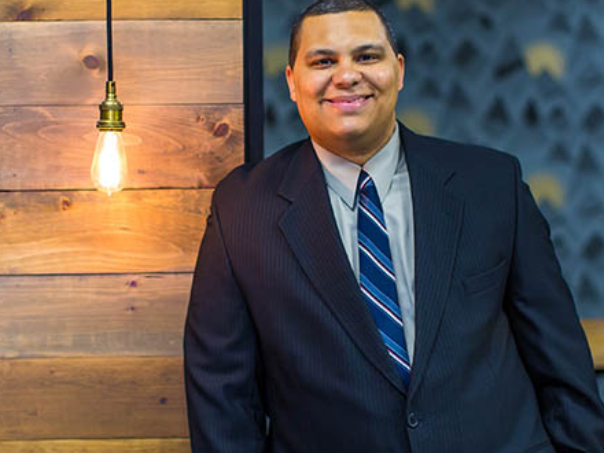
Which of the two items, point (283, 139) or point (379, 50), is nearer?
point (379, 50)

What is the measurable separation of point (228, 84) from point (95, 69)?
0.89 ft

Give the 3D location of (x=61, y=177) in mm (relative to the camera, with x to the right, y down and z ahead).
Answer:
(-492, -100, 2186)

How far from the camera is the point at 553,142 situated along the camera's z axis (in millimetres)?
4858

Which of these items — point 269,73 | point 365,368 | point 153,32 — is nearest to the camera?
point 365,368

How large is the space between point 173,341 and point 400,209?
0.62m

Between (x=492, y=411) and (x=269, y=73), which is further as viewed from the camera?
(x=269, y=73)

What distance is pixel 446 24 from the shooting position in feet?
15.8

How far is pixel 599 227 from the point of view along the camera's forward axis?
16.1 feet

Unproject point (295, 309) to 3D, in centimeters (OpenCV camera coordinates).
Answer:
(-1, 14, 179)

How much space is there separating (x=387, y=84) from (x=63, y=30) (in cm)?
75

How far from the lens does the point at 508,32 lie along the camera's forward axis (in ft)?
15.8

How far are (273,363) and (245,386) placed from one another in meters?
0.06

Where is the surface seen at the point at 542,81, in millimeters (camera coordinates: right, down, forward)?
(1088, -654, 4837)

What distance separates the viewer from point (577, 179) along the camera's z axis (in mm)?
4886

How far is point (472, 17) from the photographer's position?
4819mm

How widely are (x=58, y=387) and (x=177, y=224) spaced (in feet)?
1.38

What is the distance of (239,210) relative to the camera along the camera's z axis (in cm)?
187

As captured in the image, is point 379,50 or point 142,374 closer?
point 379,50

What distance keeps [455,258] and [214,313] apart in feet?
1.37

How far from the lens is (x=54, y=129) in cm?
217

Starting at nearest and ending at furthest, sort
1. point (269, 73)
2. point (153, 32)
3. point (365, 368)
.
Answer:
point (365, 368), point (153, 32), point (269, 73)

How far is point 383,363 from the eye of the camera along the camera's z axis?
1760 millimetres
